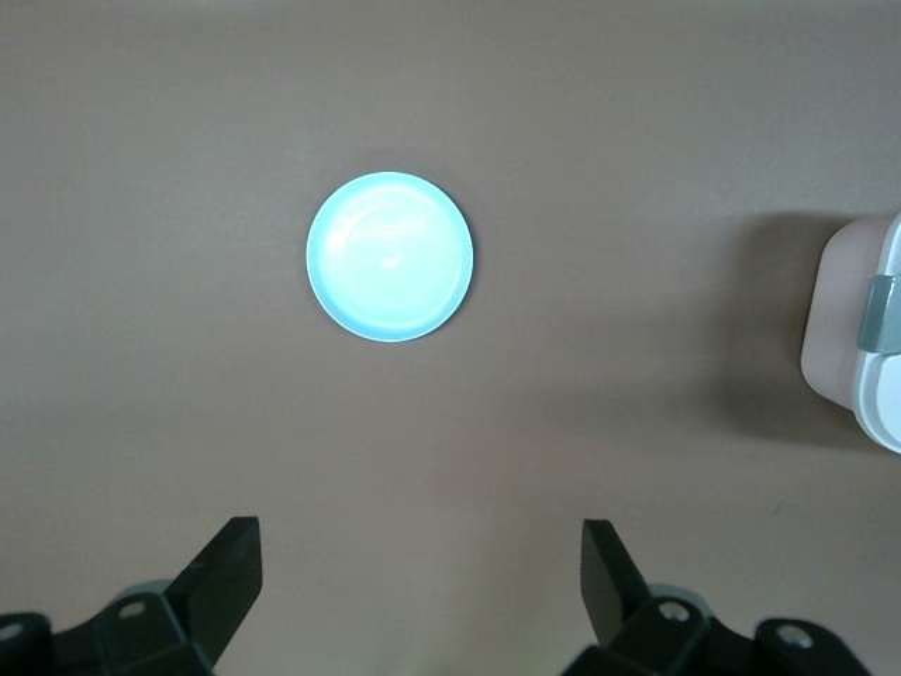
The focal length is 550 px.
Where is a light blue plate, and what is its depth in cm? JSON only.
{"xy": [389, 245], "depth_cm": 60.9}
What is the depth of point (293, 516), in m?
0.671
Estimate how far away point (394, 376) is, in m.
0.638
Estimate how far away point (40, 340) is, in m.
0.655
